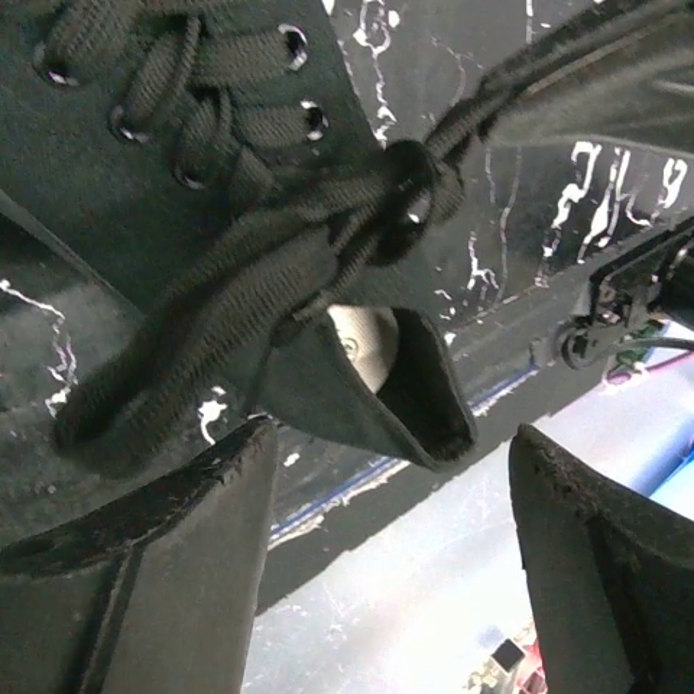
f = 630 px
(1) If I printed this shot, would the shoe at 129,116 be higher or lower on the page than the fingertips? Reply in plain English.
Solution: The shoe at 129,116 is higher in the shot.
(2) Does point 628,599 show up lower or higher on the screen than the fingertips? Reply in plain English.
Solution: Point 628,599 is lower in the image.
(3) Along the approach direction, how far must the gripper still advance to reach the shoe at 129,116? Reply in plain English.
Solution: The axial distance from the jaws to the shoe at 129,116 is 0.033 m.
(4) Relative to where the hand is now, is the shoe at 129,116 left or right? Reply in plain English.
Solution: The shoe at 129,116 lies to the gripper's left.
